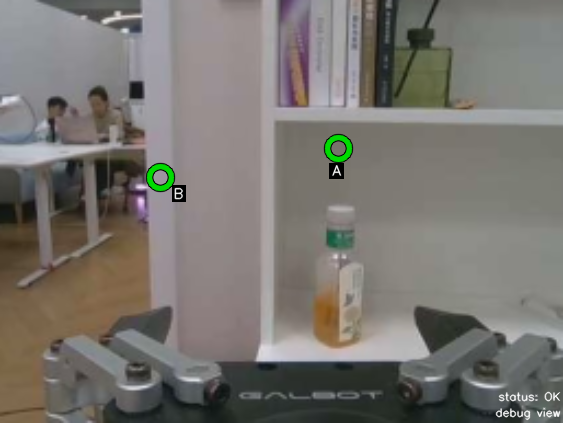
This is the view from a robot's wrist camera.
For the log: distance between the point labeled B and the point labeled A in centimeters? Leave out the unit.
33.7
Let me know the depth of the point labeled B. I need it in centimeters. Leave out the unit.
97.6
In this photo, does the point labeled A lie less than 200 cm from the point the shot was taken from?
yes
